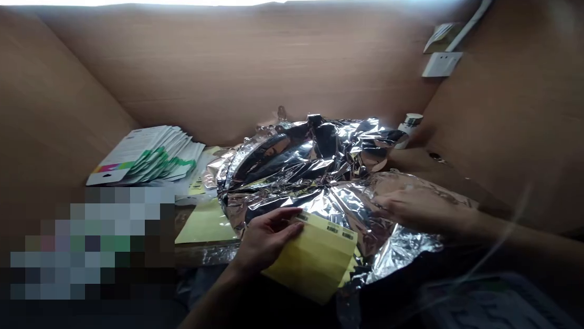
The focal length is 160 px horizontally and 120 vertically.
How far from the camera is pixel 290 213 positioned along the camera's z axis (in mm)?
316

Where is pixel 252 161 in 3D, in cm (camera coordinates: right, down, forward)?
(-9.9, -1.0, 44.1)

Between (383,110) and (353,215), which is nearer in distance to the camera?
(353,215)

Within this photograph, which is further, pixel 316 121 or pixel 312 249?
pixel 316 121

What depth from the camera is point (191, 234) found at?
0.432m

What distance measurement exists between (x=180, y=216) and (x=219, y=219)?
122 mm

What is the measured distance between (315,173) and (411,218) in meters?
0.290

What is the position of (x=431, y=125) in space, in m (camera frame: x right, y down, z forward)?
(0.567, -0.210, 0.608)

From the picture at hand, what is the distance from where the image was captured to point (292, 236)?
0.978 ft

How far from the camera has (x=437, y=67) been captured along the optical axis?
48.2 centimetres

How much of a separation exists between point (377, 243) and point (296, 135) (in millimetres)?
423

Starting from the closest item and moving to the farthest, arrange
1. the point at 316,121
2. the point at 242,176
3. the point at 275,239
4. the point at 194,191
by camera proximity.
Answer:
1. the point at 275,239
2. the point at 242,176
3. the point at 316,121
4. the point at 194,191

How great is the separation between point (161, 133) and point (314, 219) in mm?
634

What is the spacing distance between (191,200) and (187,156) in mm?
271

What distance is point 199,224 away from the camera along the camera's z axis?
17.77 inches

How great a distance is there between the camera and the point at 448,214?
0.228 metres

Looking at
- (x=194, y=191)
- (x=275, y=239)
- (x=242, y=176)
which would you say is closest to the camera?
(x=275, y=239)

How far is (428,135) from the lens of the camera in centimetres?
62.9

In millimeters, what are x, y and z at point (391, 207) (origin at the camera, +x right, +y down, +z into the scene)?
(177, 101, 283)

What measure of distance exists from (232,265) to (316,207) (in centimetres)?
25.9

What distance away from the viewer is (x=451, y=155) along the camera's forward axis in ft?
1.758

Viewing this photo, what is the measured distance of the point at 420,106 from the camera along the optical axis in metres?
0.606
